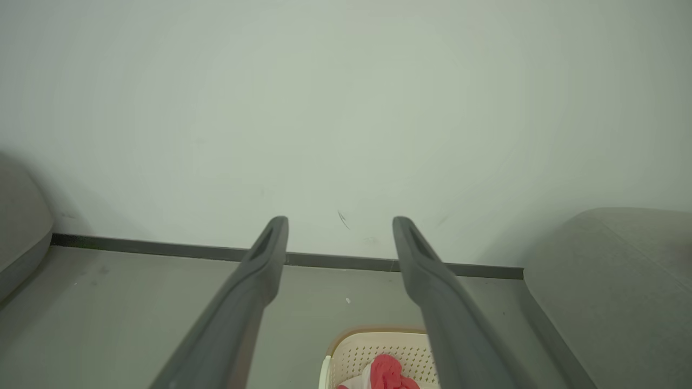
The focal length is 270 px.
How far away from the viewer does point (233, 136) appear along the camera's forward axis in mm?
581

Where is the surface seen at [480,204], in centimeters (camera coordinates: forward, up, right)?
(66.0, -3.9, 34.0)

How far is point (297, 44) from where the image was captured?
0.492 m

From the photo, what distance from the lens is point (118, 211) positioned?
2.252 feet

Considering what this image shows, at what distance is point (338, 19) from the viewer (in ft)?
1.544

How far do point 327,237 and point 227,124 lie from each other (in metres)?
0.373

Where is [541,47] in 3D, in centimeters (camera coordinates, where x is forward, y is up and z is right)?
(48.2, 26.9, 37.3)

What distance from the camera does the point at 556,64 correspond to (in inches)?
19.45

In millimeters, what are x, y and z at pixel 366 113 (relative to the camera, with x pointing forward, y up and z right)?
(554, 158, 46)

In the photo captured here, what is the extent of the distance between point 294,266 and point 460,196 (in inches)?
19.01

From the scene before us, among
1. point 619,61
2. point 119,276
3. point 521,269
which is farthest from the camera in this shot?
point 521,269

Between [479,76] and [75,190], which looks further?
[75,190]

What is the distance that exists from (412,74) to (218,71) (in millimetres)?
384

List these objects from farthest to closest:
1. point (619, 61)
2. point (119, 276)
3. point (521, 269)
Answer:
point (521, 269) → point (119, 276) → point (619, 61)

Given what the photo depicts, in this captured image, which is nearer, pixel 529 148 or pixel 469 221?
pixel 529 148

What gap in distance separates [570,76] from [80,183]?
115.4cm

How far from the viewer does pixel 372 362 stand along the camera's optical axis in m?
0.474

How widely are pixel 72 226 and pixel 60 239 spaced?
0.158 ft

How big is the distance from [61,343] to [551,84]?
1105mm

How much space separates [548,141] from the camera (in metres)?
0.573

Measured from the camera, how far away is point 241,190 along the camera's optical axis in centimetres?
65.0

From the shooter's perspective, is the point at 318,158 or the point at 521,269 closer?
the point at 318,158

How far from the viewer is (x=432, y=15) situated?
464 millimetres
